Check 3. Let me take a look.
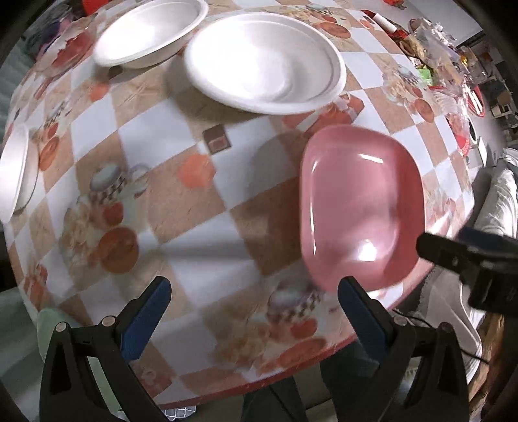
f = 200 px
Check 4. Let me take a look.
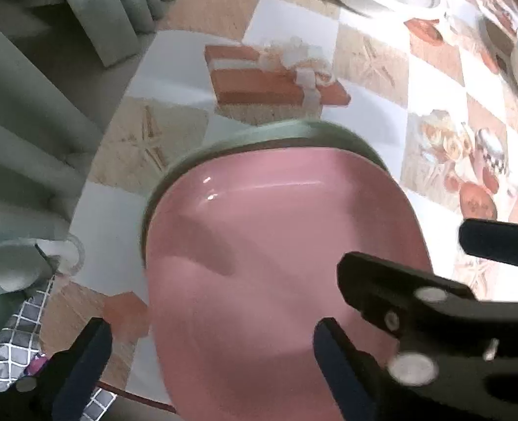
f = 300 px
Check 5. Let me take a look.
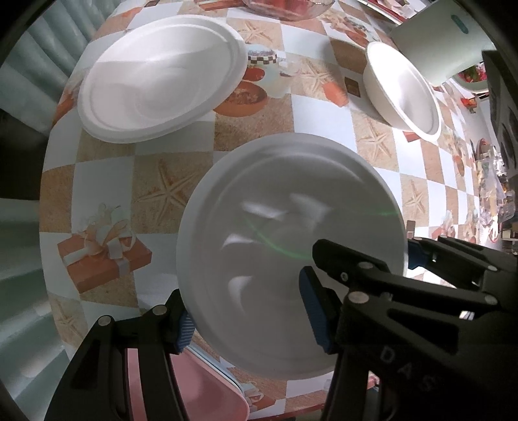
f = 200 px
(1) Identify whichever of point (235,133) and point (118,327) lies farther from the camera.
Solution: Point (235,133).
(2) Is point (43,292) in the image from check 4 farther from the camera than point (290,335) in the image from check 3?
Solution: Yes.
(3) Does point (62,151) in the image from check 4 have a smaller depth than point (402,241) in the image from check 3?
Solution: No.
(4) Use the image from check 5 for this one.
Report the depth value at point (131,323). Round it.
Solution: Approx. 6 centimeters.
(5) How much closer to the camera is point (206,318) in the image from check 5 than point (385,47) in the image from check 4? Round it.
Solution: 15 centimeters.
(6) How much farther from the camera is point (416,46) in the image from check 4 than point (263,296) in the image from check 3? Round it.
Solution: 6 centimeters.
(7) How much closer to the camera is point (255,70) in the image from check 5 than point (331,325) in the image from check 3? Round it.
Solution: 4 centimeters.
